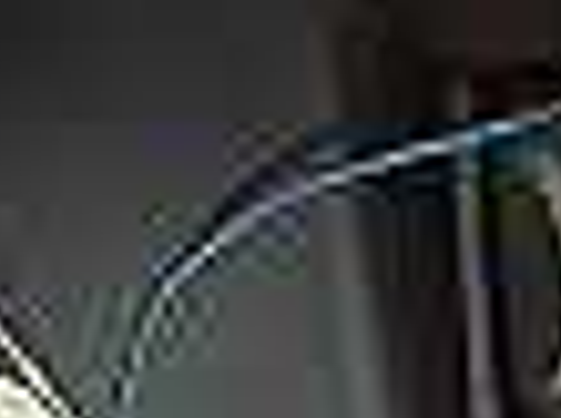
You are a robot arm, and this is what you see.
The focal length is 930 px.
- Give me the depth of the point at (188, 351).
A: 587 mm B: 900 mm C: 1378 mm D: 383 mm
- D
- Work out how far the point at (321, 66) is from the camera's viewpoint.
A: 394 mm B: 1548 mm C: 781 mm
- A
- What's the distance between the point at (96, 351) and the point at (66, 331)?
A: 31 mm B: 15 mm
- B
